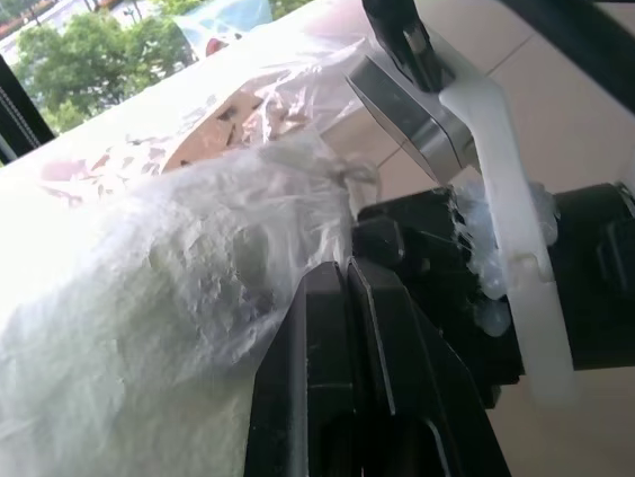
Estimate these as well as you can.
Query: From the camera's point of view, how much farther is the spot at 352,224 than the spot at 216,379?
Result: By about 2.4 cm.
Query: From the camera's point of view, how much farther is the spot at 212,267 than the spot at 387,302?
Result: By about 2.7 cm.
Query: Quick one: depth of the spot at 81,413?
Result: The depth is 8.1 cm.
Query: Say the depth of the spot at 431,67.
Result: It's 11.0 cm away.
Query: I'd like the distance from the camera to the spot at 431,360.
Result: It's about 6.5 cm away.
